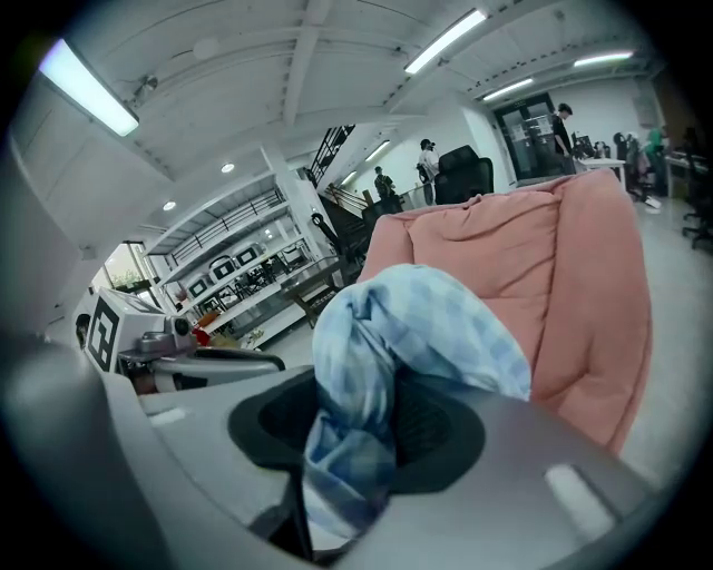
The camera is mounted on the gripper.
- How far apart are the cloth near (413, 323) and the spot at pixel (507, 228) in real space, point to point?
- 35.5 cm
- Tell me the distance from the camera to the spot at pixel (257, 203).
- 209.8 cm
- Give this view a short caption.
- Gripper with fabric beside a pink chair
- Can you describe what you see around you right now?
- I'm in a bright indoor workspace with white walls, ceiling lights and shelves of equipment. A piece of fabric is bunched up at my gripper, with a padded pink seat just beyond it. Several people are in the background, near desks and a staircase.
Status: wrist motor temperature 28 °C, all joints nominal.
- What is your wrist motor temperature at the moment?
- My wrist motor temperature is 28 °C.
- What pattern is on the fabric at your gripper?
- Blue and white checks
